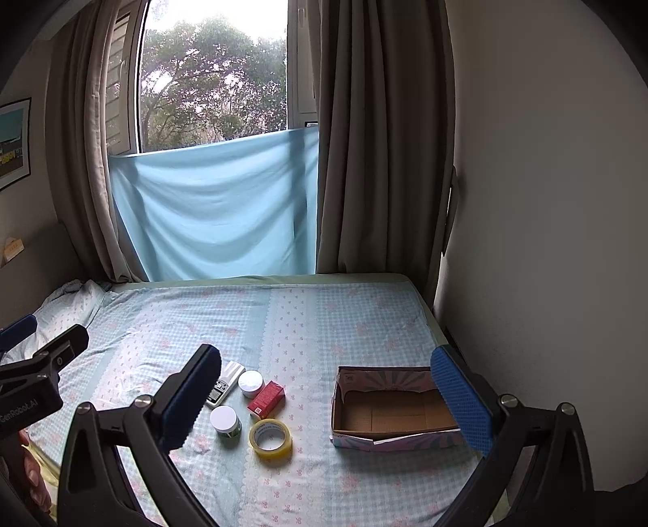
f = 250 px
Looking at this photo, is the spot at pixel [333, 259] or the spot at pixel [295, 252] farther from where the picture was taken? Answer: My answer is the spot at pixel [295, 252].
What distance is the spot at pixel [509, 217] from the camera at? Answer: I'd estimate 577 mm.
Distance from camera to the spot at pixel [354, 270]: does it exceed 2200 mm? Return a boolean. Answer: false
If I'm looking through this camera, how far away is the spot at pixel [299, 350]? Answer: Maybe 736 mm.
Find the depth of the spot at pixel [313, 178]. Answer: The camera is 1099 mm from the spot at pixel [313, 178].
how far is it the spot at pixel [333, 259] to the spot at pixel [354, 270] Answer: It's about 111 mm.
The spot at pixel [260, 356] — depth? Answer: 716 mm.
